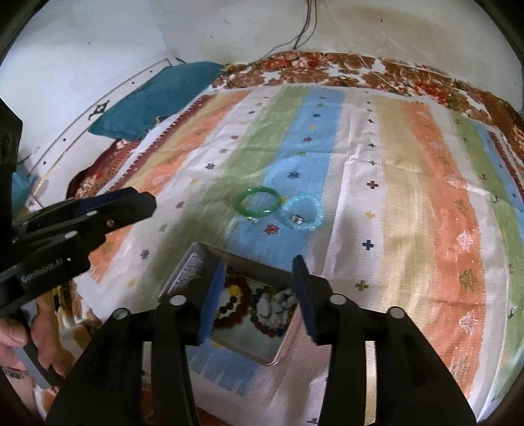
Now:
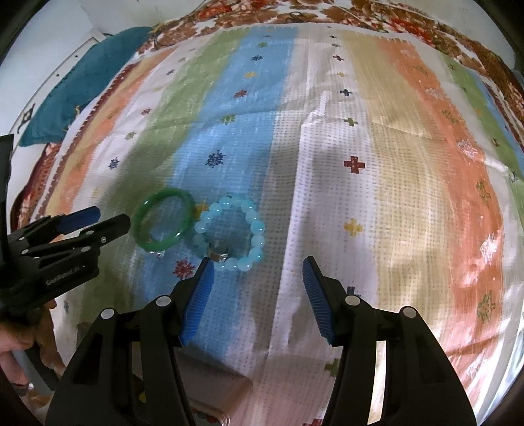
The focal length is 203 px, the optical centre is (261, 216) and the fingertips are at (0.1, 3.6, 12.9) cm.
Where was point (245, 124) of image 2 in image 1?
[312, 158]
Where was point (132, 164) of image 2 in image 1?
[229, 170]
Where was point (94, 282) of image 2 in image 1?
[188, 235]
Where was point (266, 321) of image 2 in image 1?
[321, 257]
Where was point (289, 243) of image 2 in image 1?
[336, 217]
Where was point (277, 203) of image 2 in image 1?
[330, 199]
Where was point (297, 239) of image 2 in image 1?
[340, 216]
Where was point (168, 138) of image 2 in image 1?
[258, 158]
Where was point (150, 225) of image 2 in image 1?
[247, 205]
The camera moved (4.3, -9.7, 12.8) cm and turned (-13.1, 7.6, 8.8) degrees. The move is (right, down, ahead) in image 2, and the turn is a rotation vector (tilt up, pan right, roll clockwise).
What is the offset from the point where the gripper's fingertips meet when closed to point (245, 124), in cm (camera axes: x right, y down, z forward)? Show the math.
Match in image 1: (312, 158)
Lens distortion: too large to triangulate
Estimated depth ≈ 21.6 cm
Right of the camera ≈ -1.9 cm
Down from the camera ≈ -10.5 cm
Offset = (right, down, depth) - fingertips = (-1.9, -10.5, 21.6) - (0.1, 3.6, 12.9) = (-2.0, -14.1, 8.7) cm
If I closed now, would that point be between the fingertips? no
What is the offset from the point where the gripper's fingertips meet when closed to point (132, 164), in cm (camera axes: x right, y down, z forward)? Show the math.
Match in image 1: (229, 170)
Lens distortion: too large to triangulate
Estimated depth ≈ 23.6 cm
Right of the camera ≈ -18.0 cm
Down from the camera ≈ -7.2 cm
Offset = (right, down, depth) - fingertips = (-18.0, -7.2, 23.6) - (0.1, 3.6, 12.9) = (-18.1, -10.8, 10.7) cm
If I closed now, would that point be between the fingertips? no
